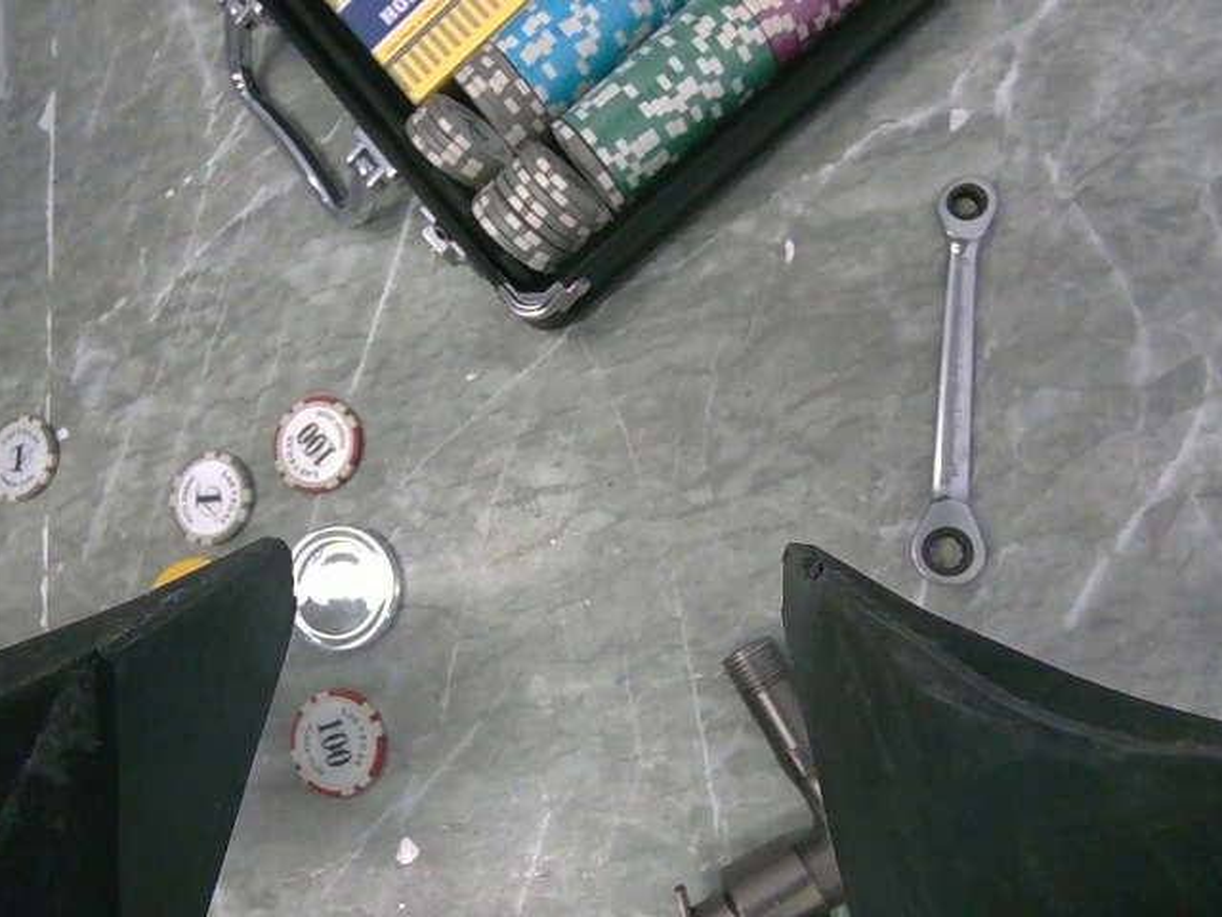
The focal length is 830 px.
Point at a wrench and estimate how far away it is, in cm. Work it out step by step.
Pixel: (946, 549)
Edges: (946, 583), (961, 179)
Apparent size = √((961 − 946)² + (583 − 179)²) = 404 px
Actual size ≈ 13.9 cm
Distance from the camera = focal length × actual size ÷ apparent size = 830 × 13.9 ÷ 404 = 28.6 cm
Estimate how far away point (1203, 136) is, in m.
0.27
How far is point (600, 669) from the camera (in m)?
0.30
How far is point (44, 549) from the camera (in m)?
0.37
